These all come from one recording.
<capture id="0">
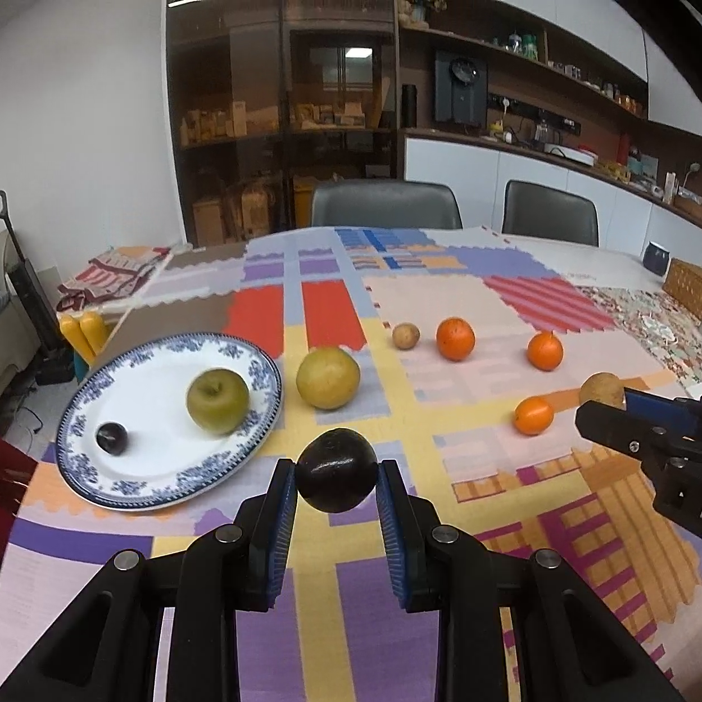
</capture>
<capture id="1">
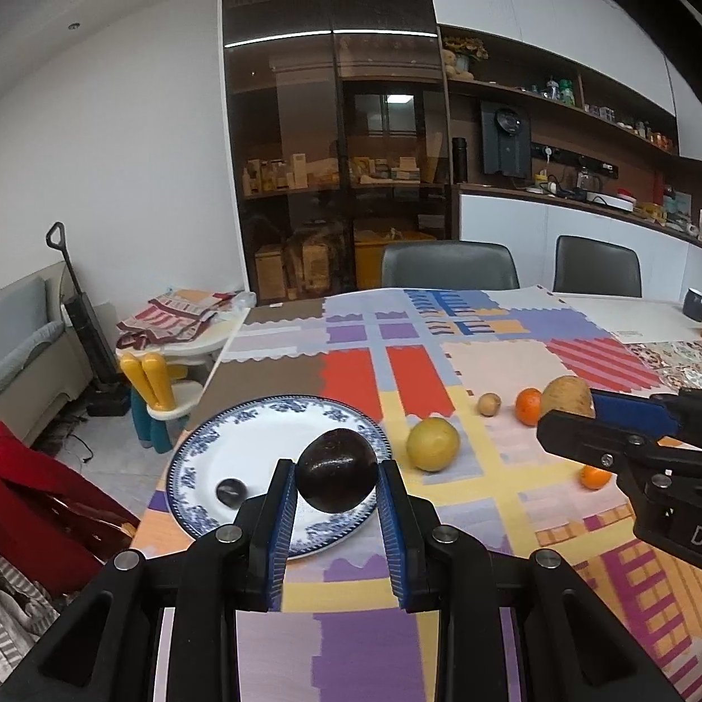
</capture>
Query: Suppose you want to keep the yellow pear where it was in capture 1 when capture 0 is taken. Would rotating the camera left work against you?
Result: no
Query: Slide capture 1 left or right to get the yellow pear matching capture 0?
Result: left
